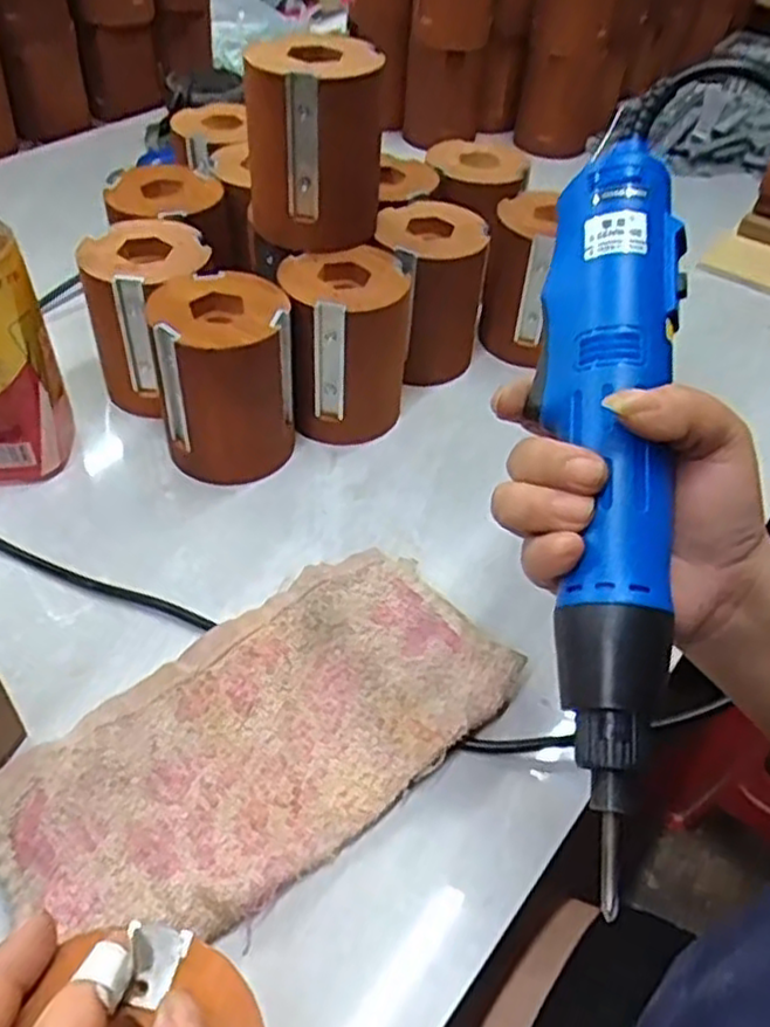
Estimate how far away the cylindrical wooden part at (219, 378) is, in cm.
47.3
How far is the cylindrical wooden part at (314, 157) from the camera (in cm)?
47.9
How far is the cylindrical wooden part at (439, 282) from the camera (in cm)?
55.8
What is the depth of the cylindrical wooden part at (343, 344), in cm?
50.7
